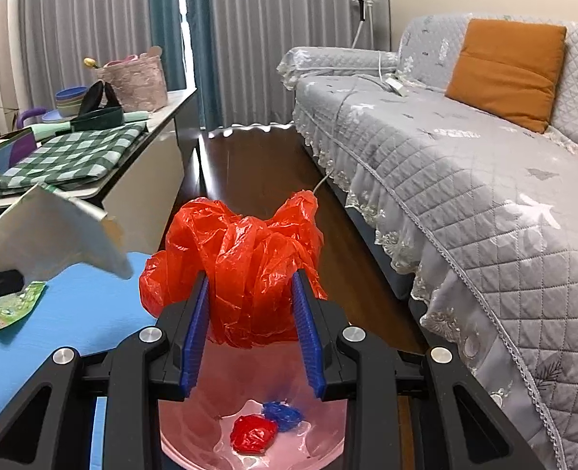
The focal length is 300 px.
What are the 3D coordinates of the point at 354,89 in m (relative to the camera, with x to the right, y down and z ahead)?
(0.262, -0.536, 1.003)

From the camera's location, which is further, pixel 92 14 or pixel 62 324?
pixel 92 14

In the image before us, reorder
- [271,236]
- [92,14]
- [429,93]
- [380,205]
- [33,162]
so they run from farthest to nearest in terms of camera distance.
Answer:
1. [92,14]
2. [429,93]
3. [380,205]
4. [33,162]
5. [271,236]

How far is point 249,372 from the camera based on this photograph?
441 mm

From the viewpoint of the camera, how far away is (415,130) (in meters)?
0.54

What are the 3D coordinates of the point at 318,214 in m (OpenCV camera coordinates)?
(0.105, -0.073, 1.057)

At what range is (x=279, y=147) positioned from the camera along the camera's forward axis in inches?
66.86

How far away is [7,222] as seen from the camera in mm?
140

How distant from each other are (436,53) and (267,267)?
5.146ft

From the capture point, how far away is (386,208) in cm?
63.3

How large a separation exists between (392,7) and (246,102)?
4.528 ft

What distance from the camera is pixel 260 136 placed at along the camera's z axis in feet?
6.25

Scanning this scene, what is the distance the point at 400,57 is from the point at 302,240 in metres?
1.81

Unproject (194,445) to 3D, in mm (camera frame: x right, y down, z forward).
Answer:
(-120, 303, 328)

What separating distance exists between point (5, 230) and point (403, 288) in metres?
0.68

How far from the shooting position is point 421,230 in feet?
1.66

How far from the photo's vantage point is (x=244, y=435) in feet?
1.38

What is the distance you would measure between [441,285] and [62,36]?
8.555 ft

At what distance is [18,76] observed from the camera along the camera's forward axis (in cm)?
117.6

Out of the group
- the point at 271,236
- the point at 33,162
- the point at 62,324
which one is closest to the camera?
the point at 271,236

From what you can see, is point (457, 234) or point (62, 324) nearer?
point (62, 324)

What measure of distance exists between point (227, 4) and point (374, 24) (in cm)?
106.7

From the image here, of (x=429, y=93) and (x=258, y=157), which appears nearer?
(x=429, y=93)
